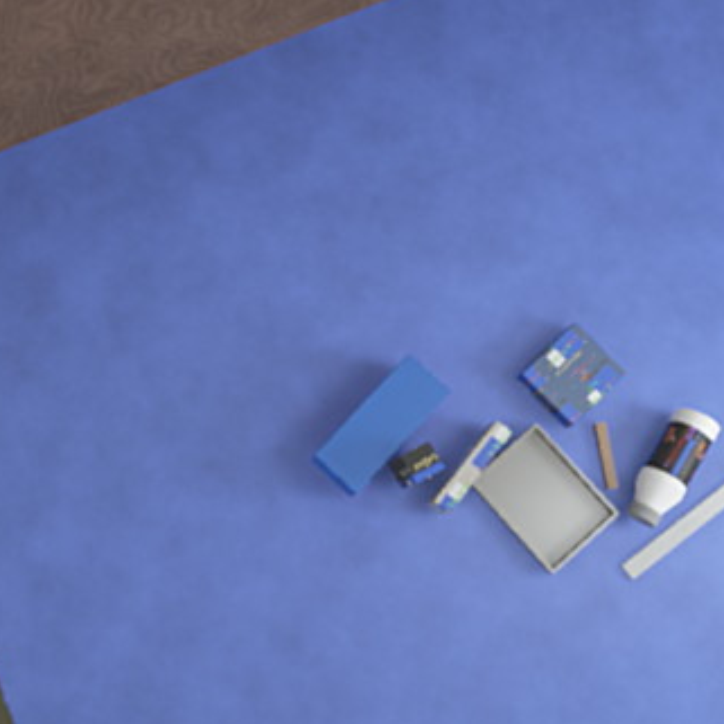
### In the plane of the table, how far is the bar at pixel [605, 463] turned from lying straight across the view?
81 degrees

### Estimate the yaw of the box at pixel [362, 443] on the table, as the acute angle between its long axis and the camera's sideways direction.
48 degrees

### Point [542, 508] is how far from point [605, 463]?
3 inches

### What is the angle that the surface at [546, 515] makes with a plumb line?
90 degrees

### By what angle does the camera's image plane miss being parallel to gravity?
78 degrees

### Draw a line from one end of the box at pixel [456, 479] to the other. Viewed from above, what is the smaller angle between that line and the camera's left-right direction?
52 degrees

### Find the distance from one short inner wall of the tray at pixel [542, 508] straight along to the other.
5 inches

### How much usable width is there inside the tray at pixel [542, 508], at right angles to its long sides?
3 inches

